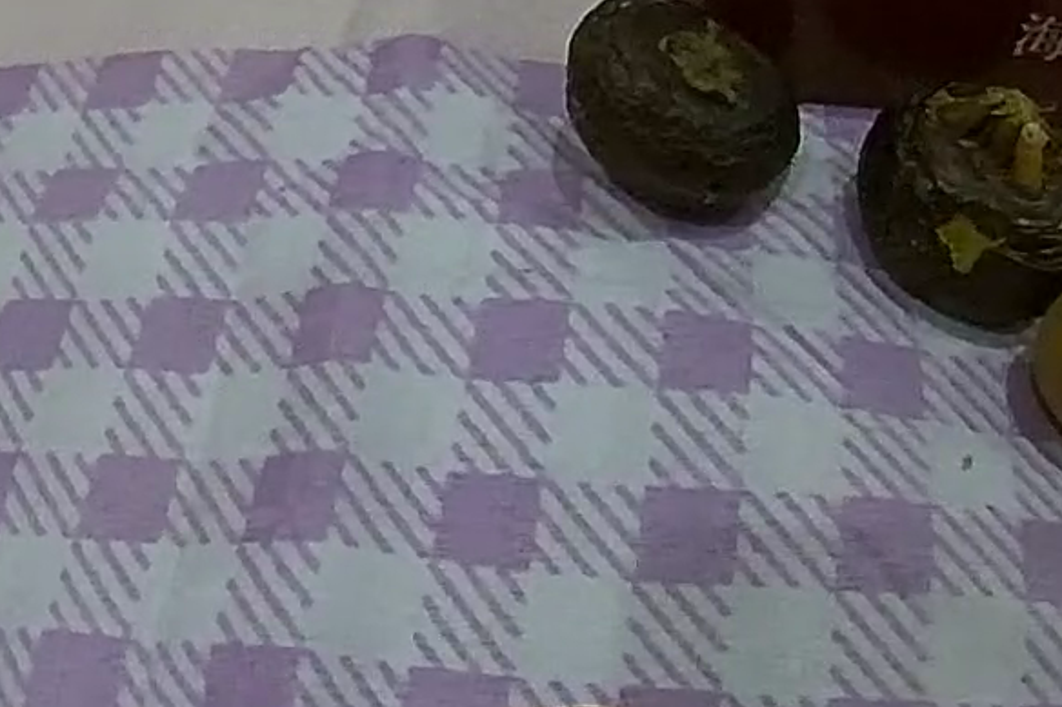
- Looking at the picture, what's the actual width of the dark wrinkled fruit located at column 677, row 104 in cm? A rough figure will do. Write numbers in words.
- Four centimetres
- Find the distance between the dark wrinkled fruit located at column 677, row 104 and the camera. [cm] A rough figure will do. Write numbers in words.
- Fifteen centimetres
